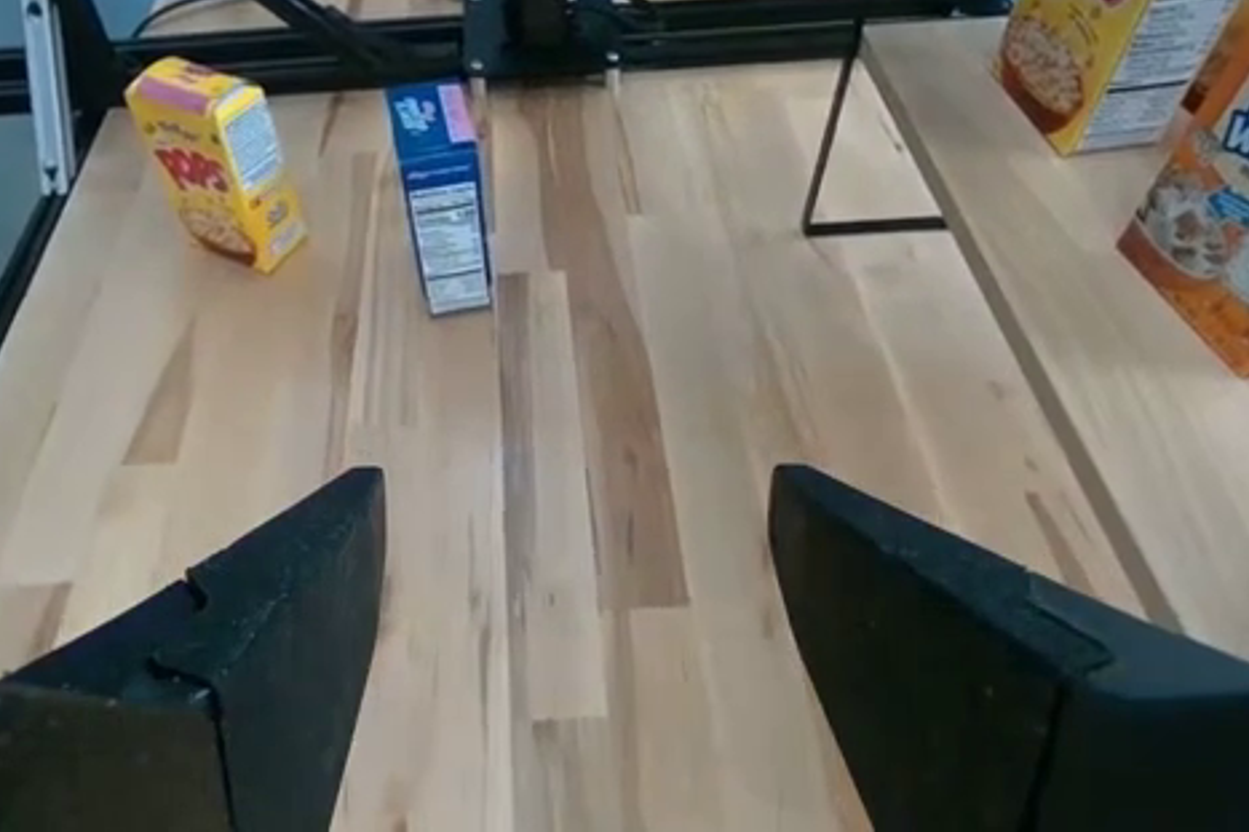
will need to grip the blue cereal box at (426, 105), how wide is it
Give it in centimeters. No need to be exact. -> I'd put it at 4 cm.
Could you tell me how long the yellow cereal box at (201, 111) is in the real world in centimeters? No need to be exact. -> Roughly 14 cm at its longest.
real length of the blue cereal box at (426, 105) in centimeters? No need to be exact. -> close to 13 cm
